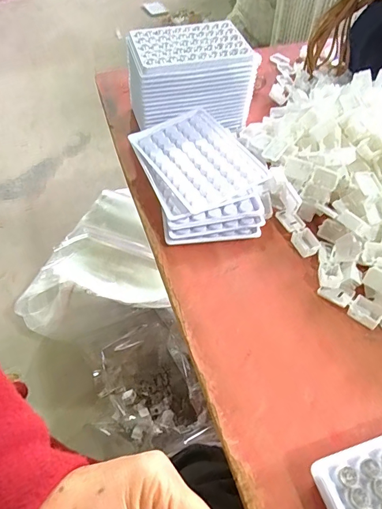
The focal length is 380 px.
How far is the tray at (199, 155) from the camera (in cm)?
39.4
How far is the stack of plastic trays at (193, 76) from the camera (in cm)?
44.3
